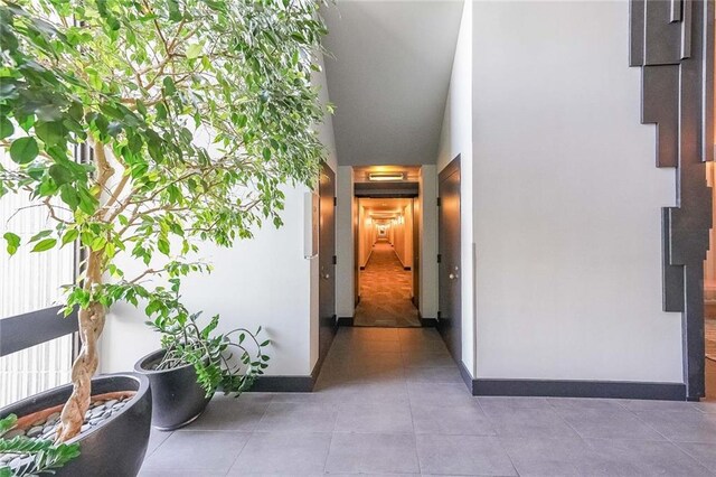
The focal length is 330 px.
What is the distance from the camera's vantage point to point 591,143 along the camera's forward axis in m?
2.80

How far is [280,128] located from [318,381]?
2445 millimetres

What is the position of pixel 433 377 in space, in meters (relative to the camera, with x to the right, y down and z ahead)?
(0.73, 1.35, 3.17)

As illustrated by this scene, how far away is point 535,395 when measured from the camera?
277 centimetres

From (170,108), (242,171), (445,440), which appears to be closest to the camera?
(170,108)

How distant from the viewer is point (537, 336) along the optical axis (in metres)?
2.80

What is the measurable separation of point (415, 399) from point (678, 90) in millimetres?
3403

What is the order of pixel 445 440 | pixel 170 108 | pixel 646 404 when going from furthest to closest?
pixel 646 404 > pixel 445 440 > pixel 170 108

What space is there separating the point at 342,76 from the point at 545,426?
148 inches

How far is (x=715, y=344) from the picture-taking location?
3945mm

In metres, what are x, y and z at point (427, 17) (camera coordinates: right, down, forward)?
(0.69, -2.17, 3.21)

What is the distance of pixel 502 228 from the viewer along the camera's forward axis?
2844 millimetres

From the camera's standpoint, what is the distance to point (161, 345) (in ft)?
8.89

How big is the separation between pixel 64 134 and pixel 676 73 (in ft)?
13.3

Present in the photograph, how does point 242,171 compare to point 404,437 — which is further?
point 404,437

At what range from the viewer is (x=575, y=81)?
2.82 m

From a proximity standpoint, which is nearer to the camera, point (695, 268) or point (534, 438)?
point (534, 438)

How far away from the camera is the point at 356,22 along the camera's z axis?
3268 millimetres

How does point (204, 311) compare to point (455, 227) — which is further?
point (455, 227)

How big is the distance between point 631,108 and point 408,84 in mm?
2124

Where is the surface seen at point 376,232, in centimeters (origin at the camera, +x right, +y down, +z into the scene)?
(126, -42, 2233)

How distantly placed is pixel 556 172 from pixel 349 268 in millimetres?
3030

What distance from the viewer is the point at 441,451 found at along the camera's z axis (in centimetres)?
205
